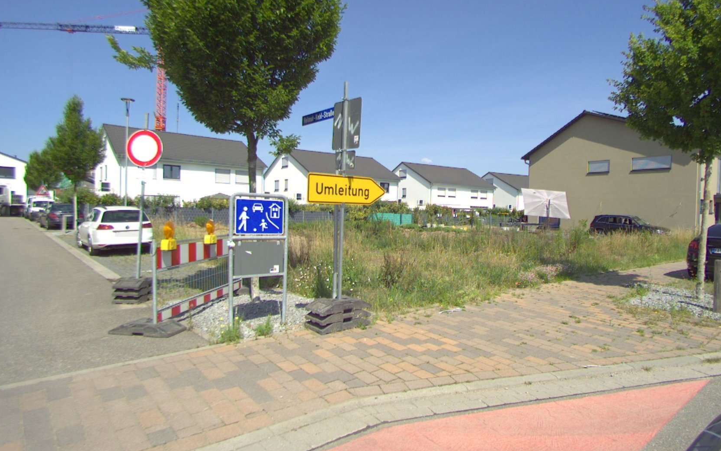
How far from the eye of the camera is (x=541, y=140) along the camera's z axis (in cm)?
3306

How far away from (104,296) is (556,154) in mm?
32540

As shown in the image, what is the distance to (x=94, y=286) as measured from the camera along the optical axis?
322 inches

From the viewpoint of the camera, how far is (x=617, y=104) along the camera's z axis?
8.55m

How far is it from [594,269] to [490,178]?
68.8 meters

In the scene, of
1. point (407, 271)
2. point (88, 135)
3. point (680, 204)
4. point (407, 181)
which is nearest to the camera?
point (407, 271)

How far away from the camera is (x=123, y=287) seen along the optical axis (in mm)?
6868

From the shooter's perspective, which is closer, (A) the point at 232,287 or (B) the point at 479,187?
(A) the point at 232,287

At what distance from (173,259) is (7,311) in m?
2.69

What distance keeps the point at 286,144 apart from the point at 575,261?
26.4 feet

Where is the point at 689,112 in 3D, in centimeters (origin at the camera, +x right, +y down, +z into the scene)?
(587, -194, 746)

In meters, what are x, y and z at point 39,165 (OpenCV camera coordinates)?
(-23.89, -4.32, 32.57)

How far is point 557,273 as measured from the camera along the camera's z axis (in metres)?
9.66

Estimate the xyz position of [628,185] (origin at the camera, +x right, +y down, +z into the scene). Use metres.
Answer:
(18.02, -2.61, 28.32)

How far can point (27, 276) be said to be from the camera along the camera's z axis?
29.7 ft

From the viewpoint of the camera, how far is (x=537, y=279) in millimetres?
8810

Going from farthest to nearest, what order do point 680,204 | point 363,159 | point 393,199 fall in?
1. point 363,159
2. point 393,199
3. point 680,204

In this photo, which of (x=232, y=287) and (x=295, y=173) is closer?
(x=232, y=287)

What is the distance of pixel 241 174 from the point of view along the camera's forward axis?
45504 mm

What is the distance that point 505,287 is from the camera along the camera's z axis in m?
8.28

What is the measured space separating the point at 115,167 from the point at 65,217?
1564 cm

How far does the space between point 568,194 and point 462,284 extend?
28000 millimetres

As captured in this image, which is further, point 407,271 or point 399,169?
point 399,169
